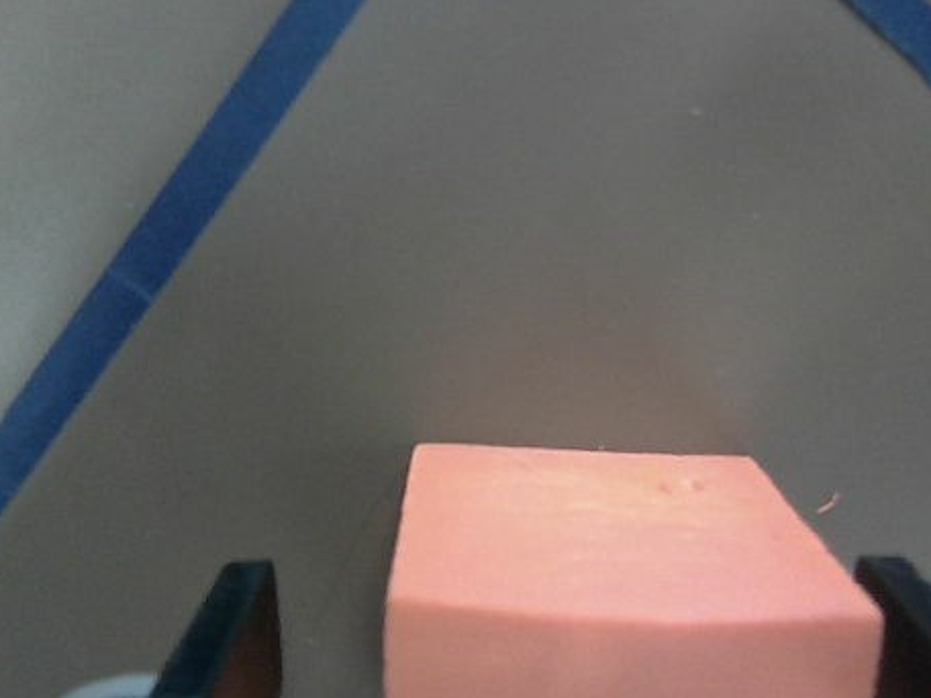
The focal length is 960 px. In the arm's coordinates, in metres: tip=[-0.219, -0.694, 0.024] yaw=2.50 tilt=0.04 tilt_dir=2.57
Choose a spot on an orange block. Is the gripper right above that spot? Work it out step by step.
Orange block: pixel (631, 654)
Where the gripper would land: (561, 586)
Gap right in the picture ~ 0.006 m
Gap up in the picture ~ 0.009 m (measured parallel to the ground, though from here the point appears below the landing spot)
Picture right, in the arm's axes = (cos(yaw), sin(yaw)) = (cos(2.50), sin(2.50)) = (-0.801, 0.598)
Picture up, in the arm's axes = (-sin(yaw), cos(yaw)) = (-0.598, -0.801)
Move = gap right * picture right + gap up * picture up = 0.006 * (-0.801, 0.598) + 0.009 * (-0.598, -0.801) = (-0.010, -0.004) m
Target = tip + move = (-0.219, -0.694) + (-0.010, -0.004) = (-0.229, -0.698) m
Distance to move = sqrt((-0.010)**2 + (-0.004)**2) = 0.011 m
Lined up (within 0.02 m)? 0.011 < 0.02, so yes
